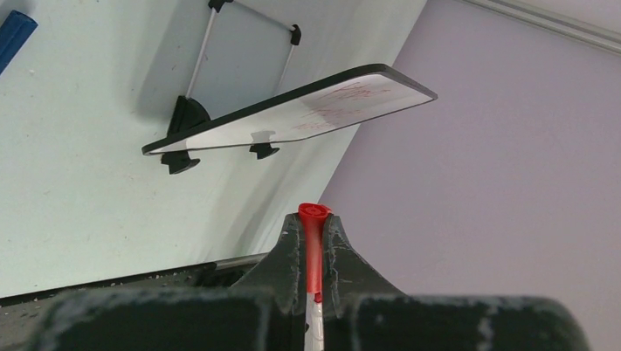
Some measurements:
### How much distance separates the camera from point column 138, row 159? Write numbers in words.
thirty-four centimetres

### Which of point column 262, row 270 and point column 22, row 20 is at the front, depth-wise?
point column 262, row 270

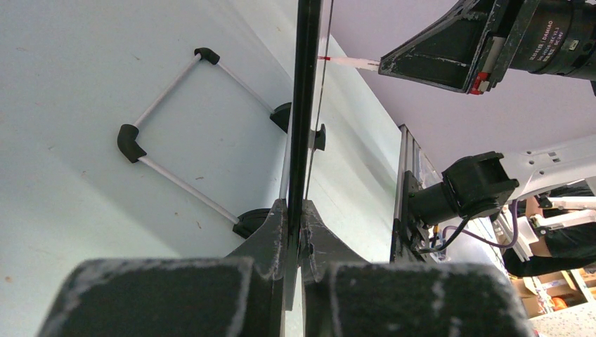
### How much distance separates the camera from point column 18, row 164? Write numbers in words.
fifteen centimetres

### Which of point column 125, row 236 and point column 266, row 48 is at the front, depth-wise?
point column 125, row 236

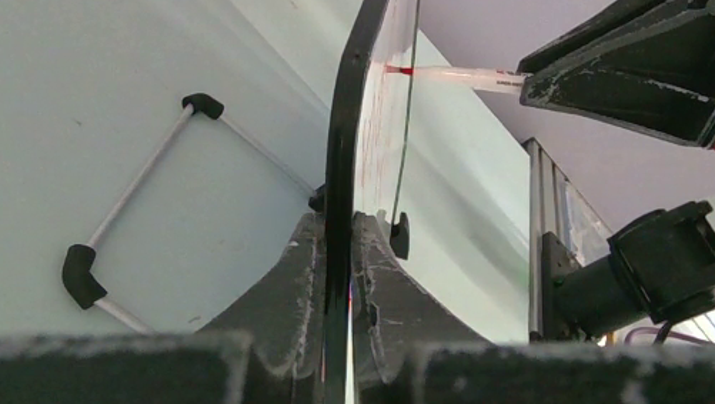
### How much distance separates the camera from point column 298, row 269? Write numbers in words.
eleven centimetres

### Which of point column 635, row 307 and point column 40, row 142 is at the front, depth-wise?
point column 40, row 142

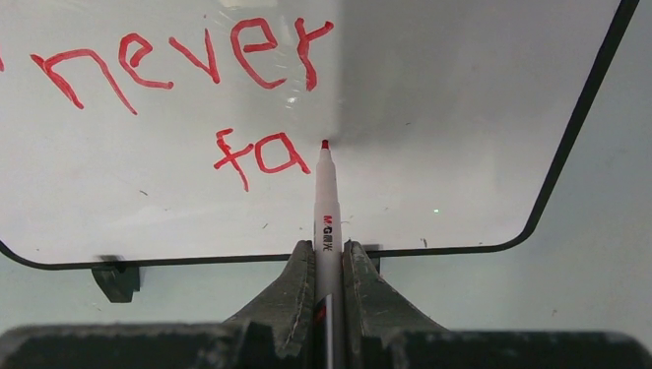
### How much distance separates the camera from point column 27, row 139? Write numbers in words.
nineteen centimetres

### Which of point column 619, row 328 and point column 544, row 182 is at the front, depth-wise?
point column 544, row 182

